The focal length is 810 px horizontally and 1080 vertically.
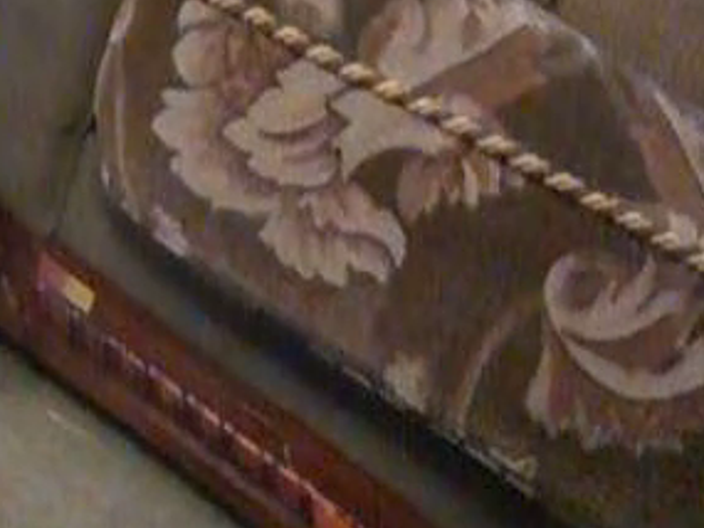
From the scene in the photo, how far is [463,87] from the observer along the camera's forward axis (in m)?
0.56

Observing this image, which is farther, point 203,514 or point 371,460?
point 203,514

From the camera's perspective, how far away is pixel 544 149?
1.835 ft

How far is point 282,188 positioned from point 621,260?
22.4 cm

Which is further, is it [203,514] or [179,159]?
[203,514]

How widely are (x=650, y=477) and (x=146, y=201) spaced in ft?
1.25

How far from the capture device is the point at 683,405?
0.57m

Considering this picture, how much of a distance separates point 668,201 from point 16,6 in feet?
1.64

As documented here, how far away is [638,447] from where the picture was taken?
1.882 feet

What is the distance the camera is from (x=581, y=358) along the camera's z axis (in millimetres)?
568

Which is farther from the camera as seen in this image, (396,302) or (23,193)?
(23,193)

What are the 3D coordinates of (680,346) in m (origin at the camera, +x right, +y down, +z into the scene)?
(0.210, 0.041, 0.563)

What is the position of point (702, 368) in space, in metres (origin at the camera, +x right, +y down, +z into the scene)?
(0.224, 0.052, 0.564)

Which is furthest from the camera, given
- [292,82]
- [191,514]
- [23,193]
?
[191,514]

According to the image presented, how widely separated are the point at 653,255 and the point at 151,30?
355 mm

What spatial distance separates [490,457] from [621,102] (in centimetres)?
20.3

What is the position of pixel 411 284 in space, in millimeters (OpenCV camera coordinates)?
(38, 11, 569)

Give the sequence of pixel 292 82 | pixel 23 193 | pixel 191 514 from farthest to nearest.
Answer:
pixel 191 514
pixel 23 193
pixel 292 82

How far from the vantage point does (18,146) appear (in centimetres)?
67.0

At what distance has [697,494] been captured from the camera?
22.61 inches

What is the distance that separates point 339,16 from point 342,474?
30.9cm

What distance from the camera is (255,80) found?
21.90 inches

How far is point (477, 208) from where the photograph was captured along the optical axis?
560 millimetres
